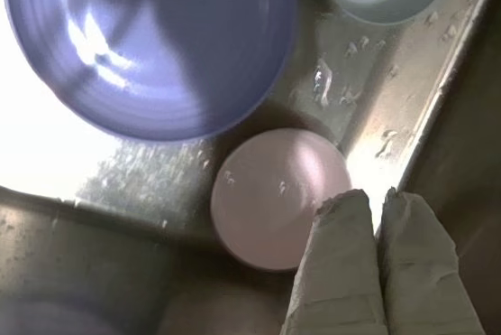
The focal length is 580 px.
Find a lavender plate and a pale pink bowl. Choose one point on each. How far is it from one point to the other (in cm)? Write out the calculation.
Lavender plate: at (151, 4), depth ≈ 42.0 cm
Pale pink bowl: at (283, 173), depth ≈ 48.9 cm
Gap across the image ≈ 14.6 cm
Depth gap = 48.9 − 42.0 = 6.9 cm
Total distance = √(gap across the image² + depth gap²) = √(14.6² + 6.9²) = 16.1 cm
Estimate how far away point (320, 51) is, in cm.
47.6
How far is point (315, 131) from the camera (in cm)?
49.7
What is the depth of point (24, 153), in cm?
43.9
